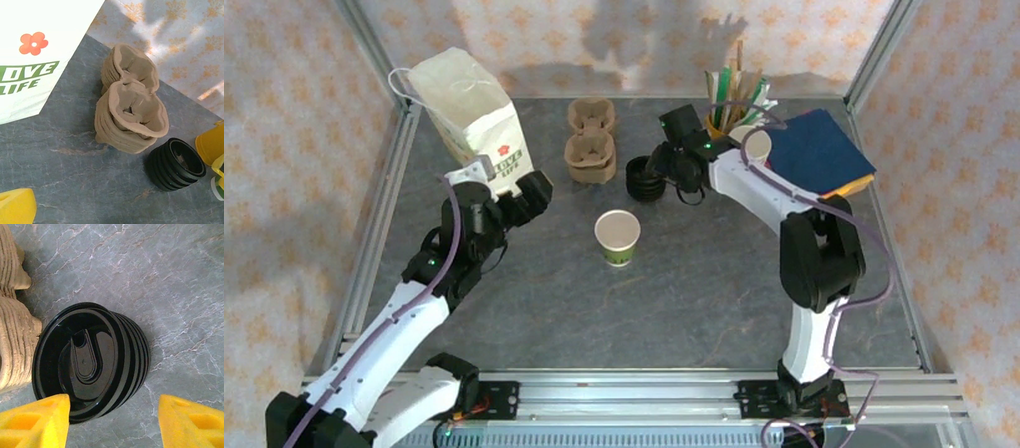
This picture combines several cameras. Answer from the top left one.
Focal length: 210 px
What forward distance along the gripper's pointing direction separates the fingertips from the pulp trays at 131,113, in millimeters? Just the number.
280

